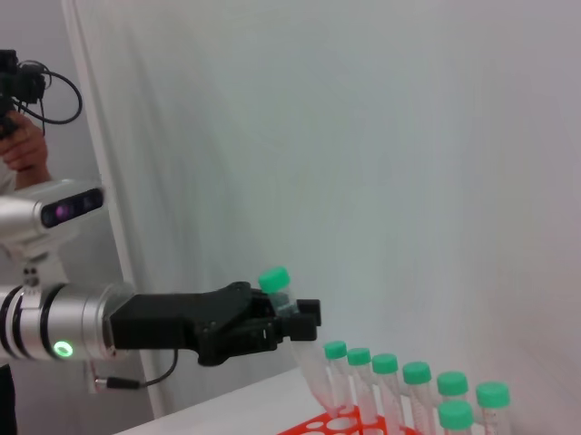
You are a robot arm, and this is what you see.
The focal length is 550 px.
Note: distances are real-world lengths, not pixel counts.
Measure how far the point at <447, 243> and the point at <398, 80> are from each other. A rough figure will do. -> About 195 mm
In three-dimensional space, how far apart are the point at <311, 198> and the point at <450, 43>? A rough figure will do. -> About 332 mm
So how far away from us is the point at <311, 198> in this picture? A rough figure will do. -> About 832 mm
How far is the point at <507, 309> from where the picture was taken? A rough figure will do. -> About 558 mm
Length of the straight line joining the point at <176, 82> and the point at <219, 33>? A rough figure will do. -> About 248 mm
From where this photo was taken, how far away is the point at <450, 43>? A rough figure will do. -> About 568 mm
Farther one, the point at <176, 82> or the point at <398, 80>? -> The point at <176, 82>
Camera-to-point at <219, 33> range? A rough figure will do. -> About 982 mm
